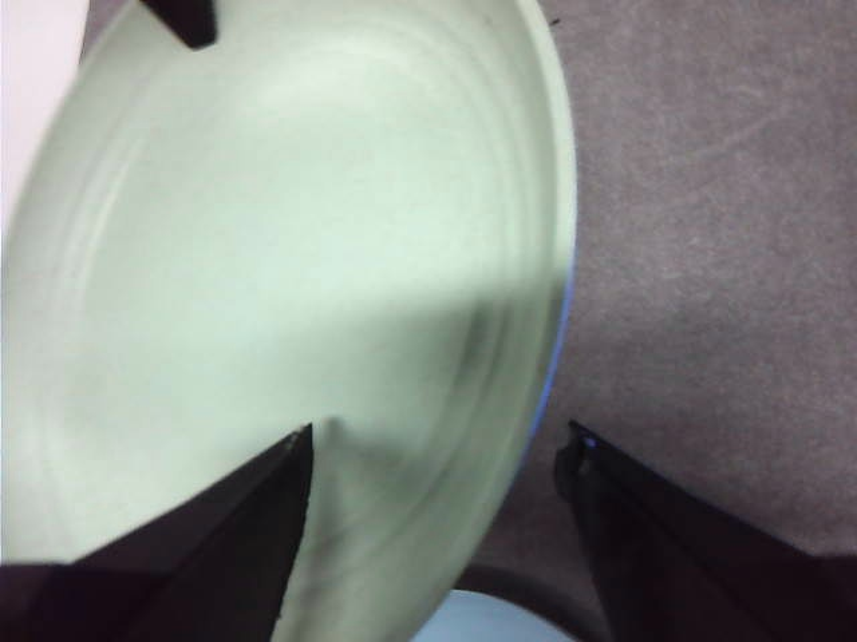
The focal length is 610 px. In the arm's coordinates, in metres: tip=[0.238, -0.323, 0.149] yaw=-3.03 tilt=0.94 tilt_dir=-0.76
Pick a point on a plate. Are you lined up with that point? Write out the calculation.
Plate: pixel (295, 266)
Spot straight below the gripper: (438, 444)
Error right in the image: about -0.042 m
Error up in the image: about 0.050 m
Image right, in the arm's axes = (cos(yaw), sin(yaw)) = (cos(-3.03), sin(-3.03)) = (-0.994, -0.111)
Image up, in the arm's axes = (-sin(yaw), cos(yaw)) = (0.111, -0.994)
Move = error right * image right + error up * image up = -0.042 * (-0.994, -0.111) + 0.050 * (0.111, -0.994) = (0.047, -0.045) m
Goal = tip + move = (0.238, -0.323) + (0.047, -0.045) = (0.285, -0.368) m
Length of the move = sqrt(0.047^2 + (-0.045)^2) = 0.065 m
Lined up (within 0.02 m)? 0.065 >= 0.02, so no
